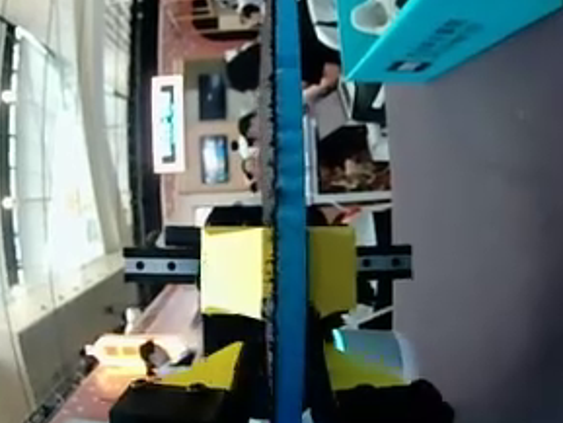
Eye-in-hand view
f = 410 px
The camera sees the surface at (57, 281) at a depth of 19.8 feet.
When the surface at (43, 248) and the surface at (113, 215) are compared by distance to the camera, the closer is the surface at (43, 248).
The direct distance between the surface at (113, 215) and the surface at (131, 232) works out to 1.9 feet.
